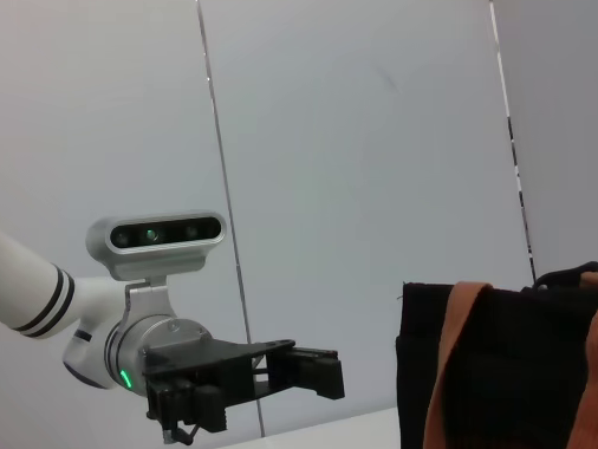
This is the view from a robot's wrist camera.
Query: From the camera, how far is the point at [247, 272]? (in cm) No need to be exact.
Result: I'd estimate 89 centimetres.
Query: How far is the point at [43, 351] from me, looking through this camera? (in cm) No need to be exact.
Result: Estimated at 81 centimetres.
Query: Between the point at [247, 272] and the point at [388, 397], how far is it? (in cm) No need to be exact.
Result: That's roughly 25 centimetres.
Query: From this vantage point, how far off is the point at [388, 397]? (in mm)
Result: The point at [388, 397] sits about 948 millimetres away.
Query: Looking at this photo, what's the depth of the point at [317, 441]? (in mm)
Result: About 866 millimetres.
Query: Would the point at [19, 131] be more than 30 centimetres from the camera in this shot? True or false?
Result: True
